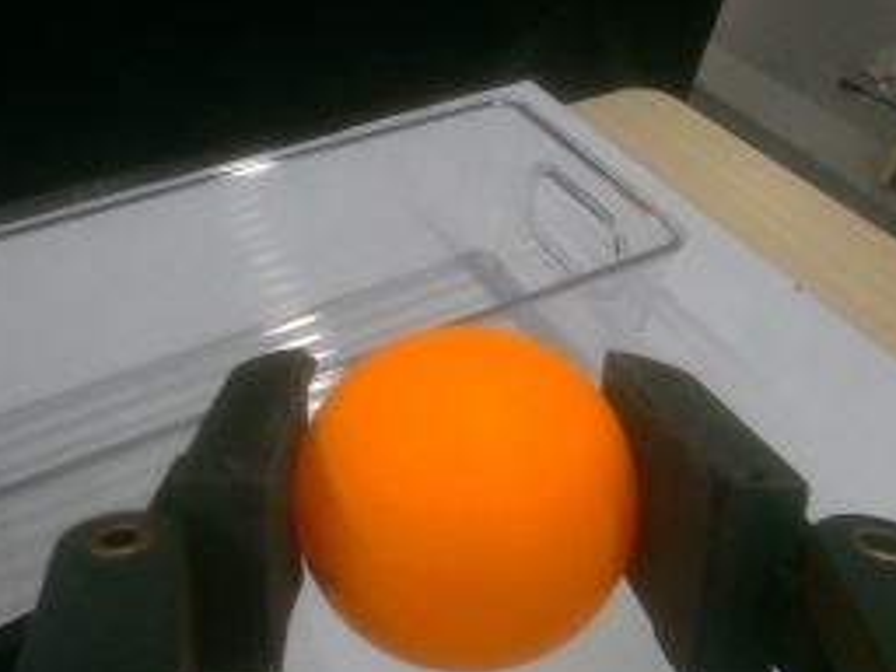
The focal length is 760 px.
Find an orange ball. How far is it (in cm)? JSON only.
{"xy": [463, 488], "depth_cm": 7.4}
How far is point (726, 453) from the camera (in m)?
0.073
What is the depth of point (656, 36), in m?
1.250
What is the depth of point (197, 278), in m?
0.270
